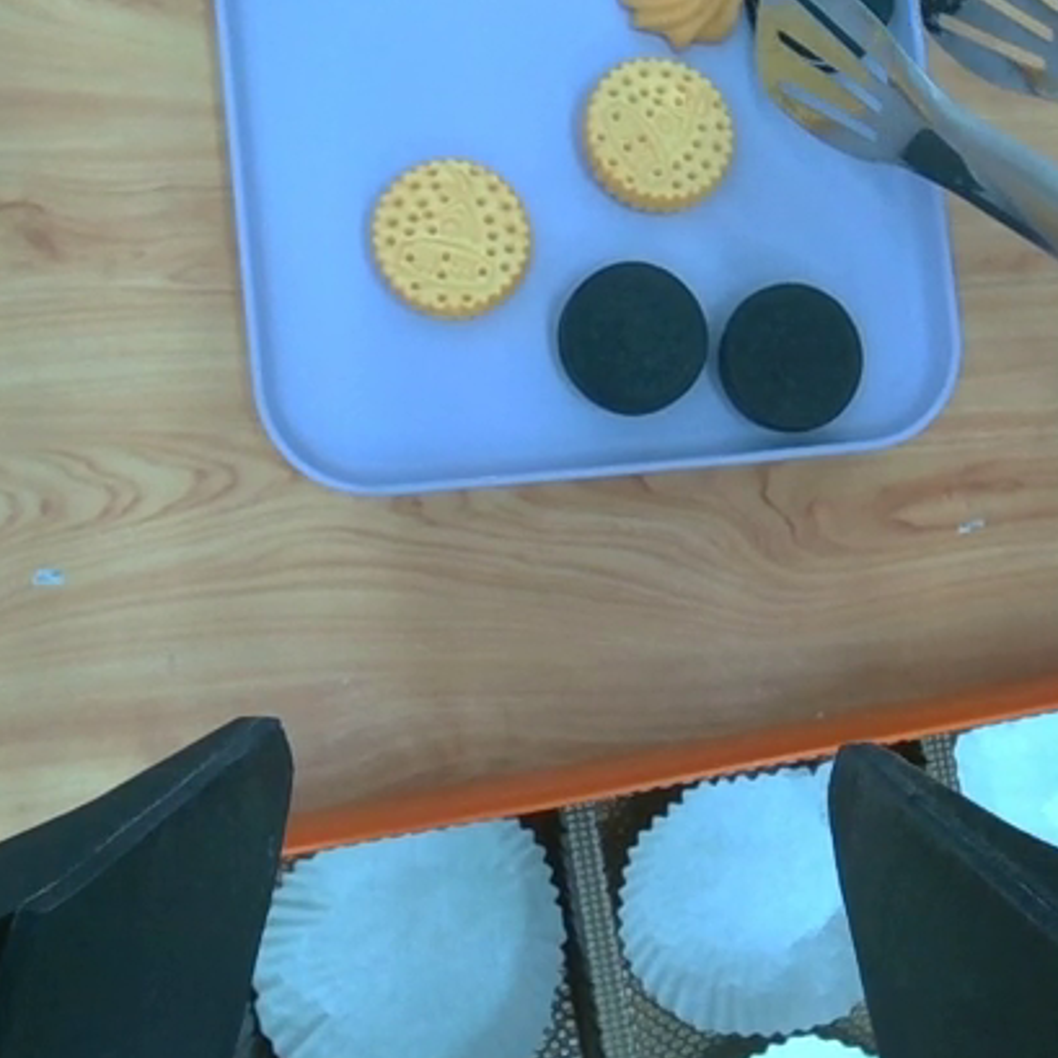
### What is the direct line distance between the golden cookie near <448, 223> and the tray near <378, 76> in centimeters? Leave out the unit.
5.7

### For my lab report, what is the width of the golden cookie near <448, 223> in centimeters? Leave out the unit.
4.7

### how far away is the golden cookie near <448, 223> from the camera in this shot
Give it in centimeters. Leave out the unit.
33.7

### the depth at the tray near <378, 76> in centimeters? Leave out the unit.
34.8

